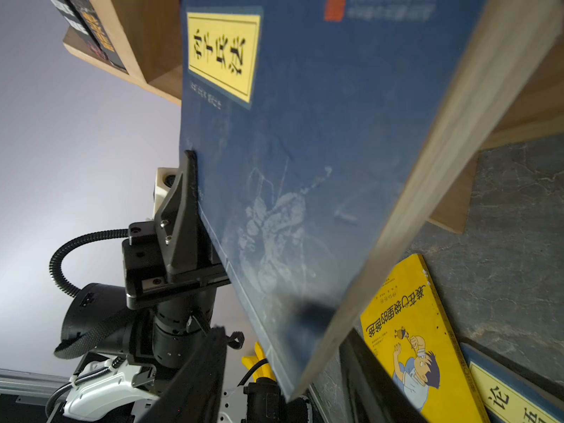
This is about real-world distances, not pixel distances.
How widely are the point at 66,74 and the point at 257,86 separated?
0.784 m

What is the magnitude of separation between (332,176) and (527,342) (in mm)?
327

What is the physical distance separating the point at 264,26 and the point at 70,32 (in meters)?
0.202

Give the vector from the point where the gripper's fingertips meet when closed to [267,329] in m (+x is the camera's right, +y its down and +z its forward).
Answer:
(-0.005, -0.001, 0.007)

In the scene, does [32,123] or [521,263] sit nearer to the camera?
[521,263]

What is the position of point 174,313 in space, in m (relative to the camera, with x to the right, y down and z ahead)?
(-0.094, 0.082, 0.208)

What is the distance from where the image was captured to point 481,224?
0.317m

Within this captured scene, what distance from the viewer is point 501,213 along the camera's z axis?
29.8 centimetres

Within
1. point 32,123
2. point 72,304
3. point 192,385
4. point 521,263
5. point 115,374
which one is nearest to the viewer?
point 192,385

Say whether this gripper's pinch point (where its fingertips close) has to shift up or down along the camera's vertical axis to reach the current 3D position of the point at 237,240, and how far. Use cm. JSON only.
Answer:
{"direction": "up", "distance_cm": 3.3}

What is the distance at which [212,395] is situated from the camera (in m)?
0.081

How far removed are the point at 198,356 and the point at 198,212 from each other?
4.43 inches

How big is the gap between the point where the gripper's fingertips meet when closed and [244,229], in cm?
4.8

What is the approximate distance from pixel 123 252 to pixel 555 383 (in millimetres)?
398

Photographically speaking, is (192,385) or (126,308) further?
(126,308)

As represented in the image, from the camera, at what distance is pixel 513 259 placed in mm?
275

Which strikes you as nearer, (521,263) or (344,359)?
(344,359)

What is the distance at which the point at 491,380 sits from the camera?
9.98 inches

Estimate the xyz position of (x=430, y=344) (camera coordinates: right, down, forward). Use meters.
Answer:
(0.193, 0.162, 0.313)

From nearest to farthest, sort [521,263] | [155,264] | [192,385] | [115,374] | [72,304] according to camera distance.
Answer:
1. [192,385]
2. [155,264]
3. [72,304]
4. [521,263]
5. [115,374]

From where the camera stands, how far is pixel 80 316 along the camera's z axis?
217mm

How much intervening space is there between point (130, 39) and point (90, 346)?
238 mm

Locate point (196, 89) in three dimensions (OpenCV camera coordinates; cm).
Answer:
(-5.3, -7.1, 14.6)

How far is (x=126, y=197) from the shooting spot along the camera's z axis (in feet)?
2.154

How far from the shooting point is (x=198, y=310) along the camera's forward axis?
216mm

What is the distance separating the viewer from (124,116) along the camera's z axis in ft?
2.082

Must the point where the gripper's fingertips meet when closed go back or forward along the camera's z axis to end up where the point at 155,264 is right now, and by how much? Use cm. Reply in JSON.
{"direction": "forward", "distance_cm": 9.7}
